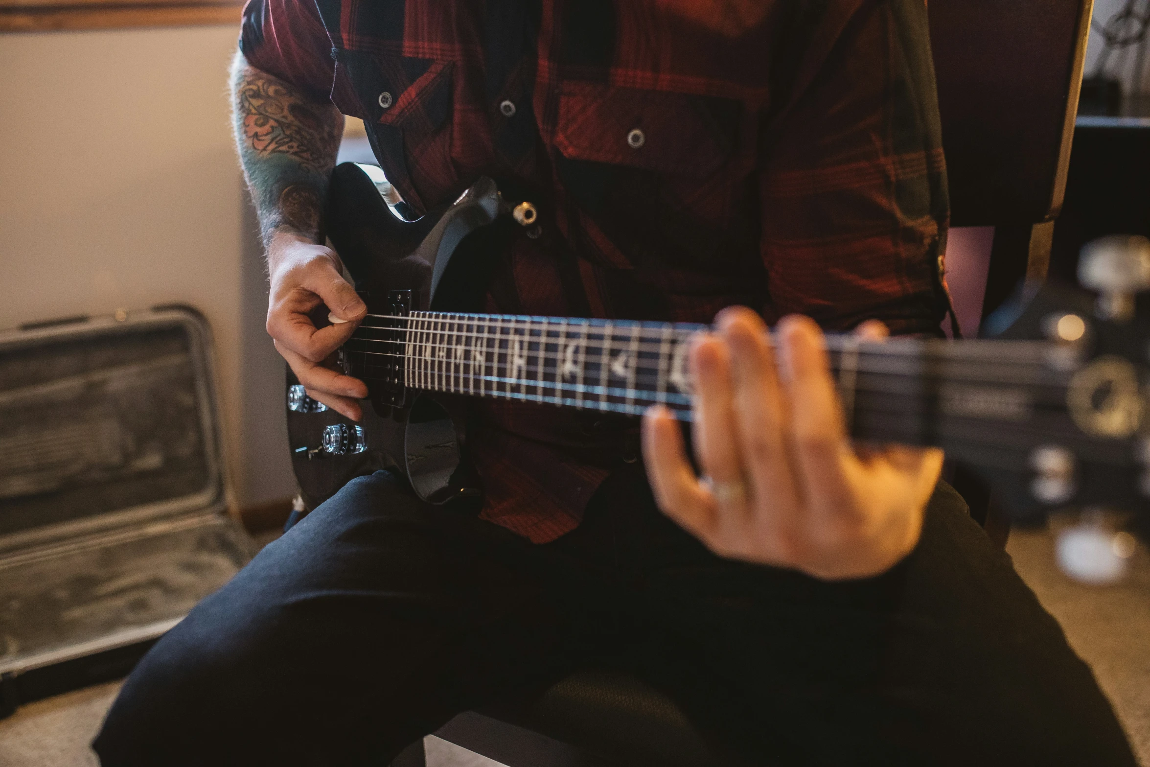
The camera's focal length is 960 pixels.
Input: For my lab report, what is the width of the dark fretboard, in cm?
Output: 5.2 centimeters, roughly.
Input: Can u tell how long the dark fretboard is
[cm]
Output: Probably 42.7 centimeters.
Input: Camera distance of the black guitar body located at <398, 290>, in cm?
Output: I'd estimate 84.8 centimeters.
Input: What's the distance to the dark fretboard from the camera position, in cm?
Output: It's about 56.0 centimeters away.
